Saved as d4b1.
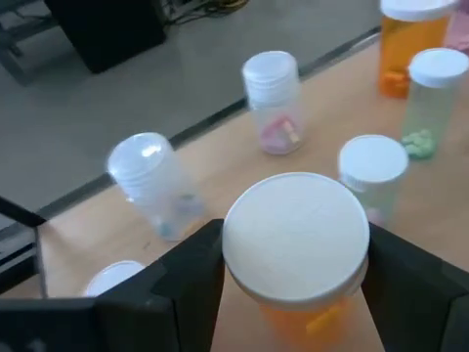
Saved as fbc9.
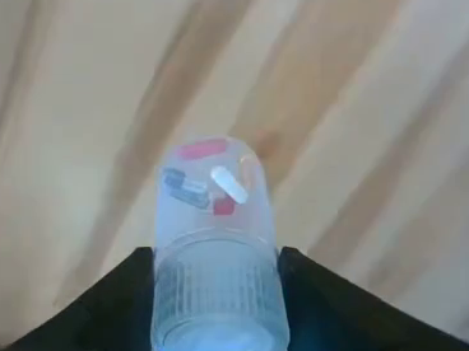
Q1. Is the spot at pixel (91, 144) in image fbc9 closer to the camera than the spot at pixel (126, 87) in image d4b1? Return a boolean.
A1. True

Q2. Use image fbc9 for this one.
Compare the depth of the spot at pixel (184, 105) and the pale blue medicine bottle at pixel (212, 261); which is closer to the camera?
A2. pale blue medicine bottle at pixel (212, 261)

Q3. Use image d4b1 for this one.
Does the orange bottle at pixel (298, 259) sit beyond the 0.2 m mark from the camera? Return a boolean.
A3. False

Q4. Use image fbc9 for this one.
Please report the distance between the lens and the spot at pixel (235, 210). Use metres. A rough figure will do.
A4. 0.11

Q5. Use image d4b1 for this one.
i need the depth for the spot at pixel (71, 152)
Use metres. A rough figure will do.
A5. 1.63

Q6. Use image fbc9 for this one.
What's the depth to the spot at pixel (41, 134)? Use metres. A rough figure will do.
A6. 0.20

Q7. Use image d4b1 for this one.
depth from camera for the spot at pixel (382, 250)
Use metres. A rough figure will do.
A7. 0.08

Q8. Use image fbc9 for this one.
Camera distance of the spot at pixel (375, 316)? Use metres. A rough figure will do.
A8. 0.07

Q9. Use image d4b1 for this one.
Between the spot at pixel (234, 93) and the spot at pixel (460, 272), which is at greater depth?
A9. spot at pixel (234, 93)

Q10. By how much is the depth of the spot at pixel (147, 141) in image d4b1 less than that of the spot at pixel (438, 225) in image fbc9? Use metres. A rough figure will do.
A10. 0.14

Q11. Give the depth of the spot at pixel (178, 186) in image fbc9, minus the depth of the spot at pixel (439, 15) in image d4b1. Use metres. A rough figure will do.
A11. -0.06

